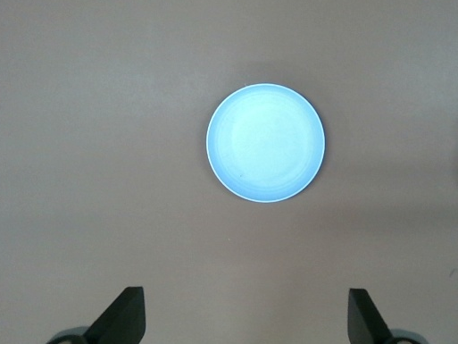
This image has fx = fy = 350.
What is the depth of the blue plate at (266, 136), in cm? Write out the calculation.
Physical size ≈ 19.9 cm
Edge pixels: (265, 84), (265, 202)
Apparent size = 202 − 84 = 118 px
Distance from the camera = focal length × physical size / apparent size = 350 × 19.9 / 118 = 59.0 cm
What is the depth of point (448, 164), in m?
0.599
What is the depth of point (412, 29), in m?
0.563
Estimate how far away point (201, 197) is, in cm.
62.6
